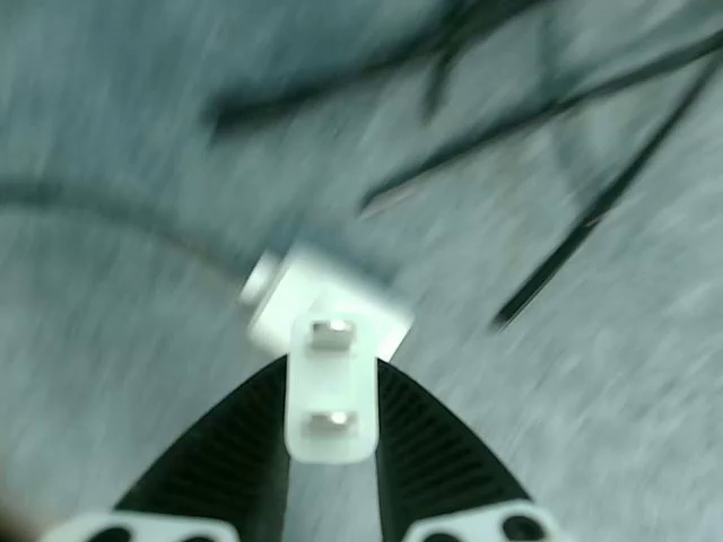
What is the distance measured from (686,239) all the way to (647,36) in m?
0.071

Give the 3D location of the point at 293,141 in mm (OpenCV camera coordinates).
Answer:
(-27, -43, 168)

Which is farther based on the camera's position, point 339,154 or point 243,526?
point 339,154

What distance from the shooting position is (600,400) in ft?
0.668

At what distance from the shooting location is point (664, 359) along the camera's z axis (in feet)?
0.650

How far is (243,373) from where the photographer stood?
197 millimetres

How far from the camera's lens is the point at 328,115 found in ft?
0.544

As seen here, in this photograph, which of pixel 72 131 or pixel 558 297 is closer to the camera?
pixel 72 131

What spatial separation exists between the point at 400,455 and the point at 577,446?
0.144 meters

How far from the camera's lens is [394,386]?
0.114m

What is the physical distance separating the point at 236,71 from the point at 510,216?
0.335ft

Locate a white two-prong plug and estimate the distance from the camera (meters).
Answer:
(330, 395), 0.105 meters

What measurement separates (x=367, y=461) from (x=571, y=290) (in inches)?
4.16

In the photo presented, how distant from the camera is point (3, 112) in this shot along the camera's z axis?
0.538 feet

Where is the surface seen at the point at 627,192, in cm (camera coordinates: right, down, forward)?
(8.7, -2.7, 17.6)

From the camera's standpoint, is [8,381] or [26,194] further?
[8,381]

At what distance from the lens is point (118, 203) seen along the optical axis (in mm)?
175

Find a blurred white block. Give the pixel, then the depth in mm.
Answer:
[296, 294], 168 mm

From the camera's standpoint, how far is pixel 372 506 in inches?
8.56
